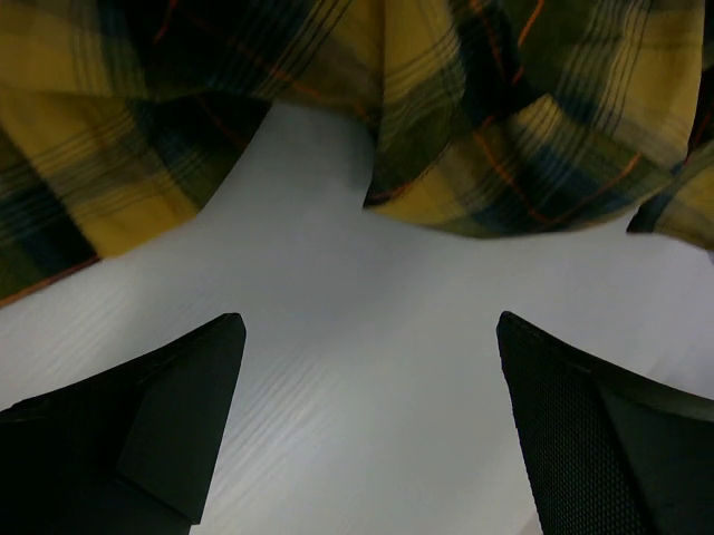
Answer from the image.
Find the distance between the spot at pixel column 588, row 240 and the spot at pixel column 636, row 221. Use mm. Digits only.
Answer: 84
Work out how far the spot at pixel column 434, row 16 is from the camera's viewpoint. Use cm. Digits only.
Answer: 14.8
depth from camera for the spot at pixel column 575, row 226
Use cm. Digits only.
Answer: 20.8
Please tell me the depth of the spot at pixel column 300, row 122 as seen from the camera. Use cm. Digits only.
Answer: 22.8
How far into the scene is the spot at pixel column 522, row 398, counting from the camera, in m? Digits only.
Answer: 0.125
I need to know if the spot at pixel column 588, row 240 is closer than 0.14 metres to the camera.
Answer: no
